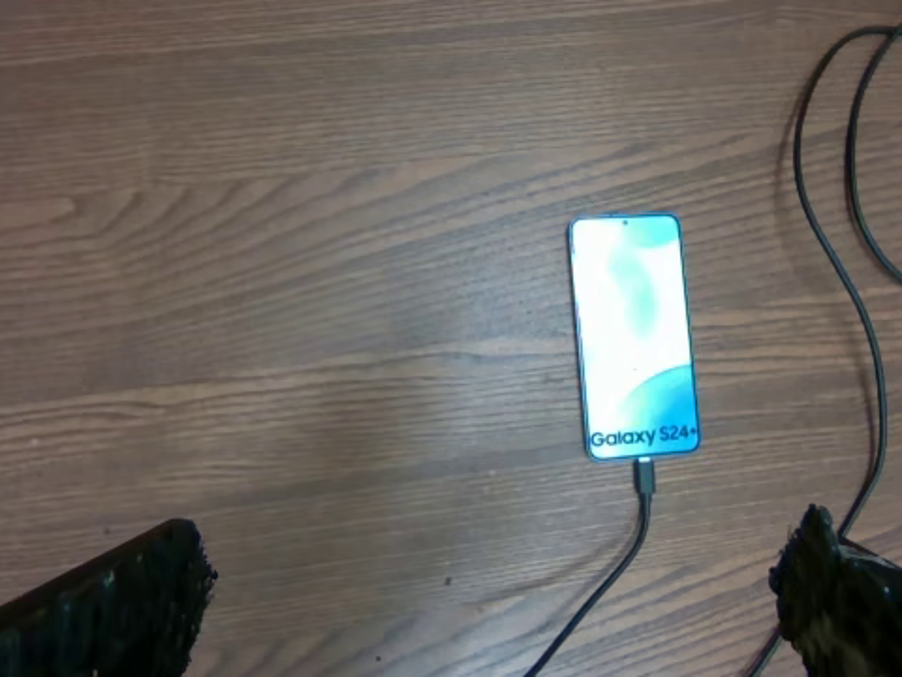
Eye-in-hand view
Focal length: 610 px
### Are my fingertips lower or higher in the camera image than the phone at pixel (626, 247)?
lower

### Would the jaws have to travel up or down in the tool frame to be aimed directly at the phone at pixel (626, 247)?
down

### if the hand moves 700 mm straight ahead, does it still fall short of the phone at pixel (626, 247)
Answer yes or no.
no

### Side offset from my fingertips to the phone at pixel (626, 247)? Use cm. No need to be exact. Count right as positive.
8

